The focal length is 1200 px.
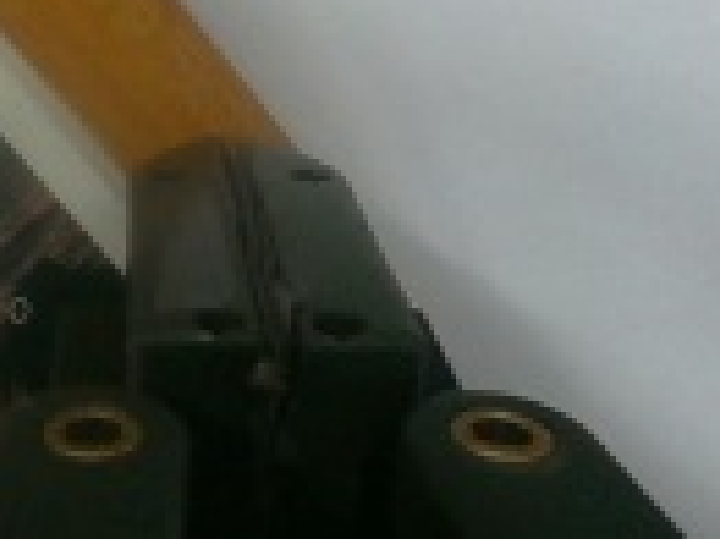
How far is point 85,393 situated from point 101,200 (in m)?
0.032

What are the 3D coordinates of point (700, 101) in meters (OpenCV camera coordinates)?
(0.040, -0.021, 0.156)

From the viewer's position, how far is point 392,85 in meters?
0.151

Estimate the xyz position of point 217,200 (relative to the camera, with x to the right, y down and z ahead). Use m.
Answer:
(-0.012, -0.006, 0.097)

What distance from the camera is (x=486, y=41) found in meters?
0.155

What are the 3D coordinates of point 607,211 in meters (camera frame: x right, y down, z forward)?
(0.028, -0.007, 0.149)

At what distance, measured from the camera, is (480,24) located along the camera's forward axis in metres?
0.156

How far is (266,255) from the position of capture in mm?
90

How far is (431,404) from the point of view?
0.079 metres

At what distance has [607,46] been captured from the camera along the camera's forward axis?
0.515ft

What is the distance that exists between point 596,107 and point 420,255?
0.099 feet

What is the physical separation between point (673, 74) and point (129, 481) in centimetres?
10.9

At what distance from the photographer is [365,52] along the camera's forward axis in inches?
6.00

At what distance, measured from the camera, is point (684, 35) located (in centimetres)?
15.9

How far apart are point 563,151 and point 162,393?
0.277ft

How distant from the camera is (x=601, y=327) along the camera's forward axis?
0.470 feet
